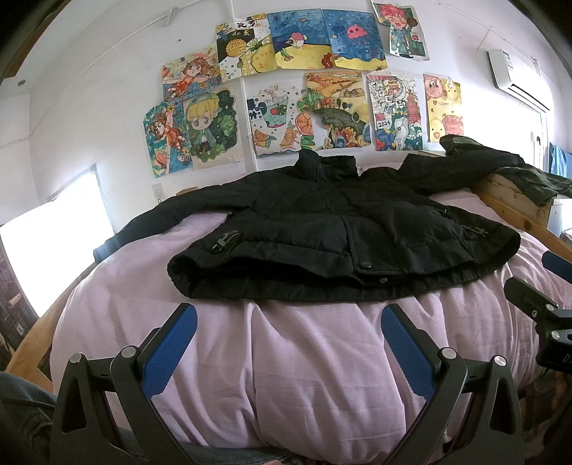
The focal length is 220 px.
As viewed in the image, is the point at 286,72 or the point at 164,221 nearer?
the point at 164,221

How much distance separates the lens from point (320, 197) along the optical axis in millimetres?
577

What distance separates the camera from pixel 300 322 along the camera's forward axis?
0.199m

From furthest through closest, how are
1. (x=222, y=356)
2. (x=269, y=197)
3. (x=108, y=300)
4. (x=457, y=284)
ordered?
1. (x=269, y=197)
2. (x=108, y=300)
3. (x=457, y=284)
4. (x=222, y=356)

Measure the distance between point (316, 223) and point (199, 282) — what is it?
16.0 centimetres

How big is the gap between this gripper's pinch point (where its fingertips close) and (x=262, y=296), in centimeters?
9.5

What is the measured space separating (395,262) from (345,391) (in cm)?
14.2

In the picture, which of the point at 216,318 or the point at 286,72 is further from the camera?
the point at 286,72

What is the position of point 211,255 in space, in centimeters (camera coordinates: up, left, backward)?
(-1.6, 8.3, -23.3)

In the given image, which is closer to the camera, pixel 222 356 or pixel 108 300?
pixel 222 356

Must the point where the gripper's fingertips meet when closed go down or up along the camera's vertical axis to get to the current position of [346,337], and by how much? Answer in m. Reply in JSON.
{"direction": "down", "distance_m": 0.051}

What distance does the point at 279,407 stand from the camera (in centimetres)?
13.5

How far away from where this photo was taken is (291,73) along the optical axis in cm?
74.8

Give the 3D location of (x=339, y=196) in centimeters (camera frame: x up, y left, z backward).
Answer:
(12.1, -14.2, -57.3)

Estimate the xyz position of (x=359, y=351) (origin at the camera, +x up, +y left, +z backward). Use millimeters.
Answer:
(-95, -62, -164)

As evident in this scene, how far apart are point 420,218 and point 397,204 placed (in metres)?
0.043

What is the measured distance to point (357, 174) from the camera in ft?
2.373

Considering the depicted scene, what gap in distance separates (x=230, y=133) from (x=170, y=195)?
1.475 feet

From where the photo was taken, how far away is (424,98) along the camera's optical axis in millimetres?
742

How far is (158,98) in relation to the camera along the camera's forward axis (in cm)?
77.9

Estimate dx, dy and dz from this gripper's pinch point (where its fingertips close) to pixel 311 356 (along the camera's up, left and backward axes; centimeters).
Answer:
(-6.2, -2.1, -3.5)

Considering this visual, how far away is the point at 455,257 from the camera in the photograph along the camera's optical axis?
0.666 ft

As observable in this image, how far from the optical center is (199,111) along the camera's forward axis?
0.824 m

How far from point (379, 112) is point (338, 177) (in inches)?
17.45

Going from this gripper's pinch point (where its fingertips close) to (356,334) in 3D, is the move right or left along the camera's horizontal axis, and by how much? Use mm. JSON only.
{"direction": "right", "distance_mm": 64}

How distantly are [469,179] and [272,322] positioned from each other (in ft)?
2.168

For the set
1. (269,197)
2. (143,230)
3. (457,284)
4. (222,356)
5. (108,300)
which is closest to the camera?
(222,356)
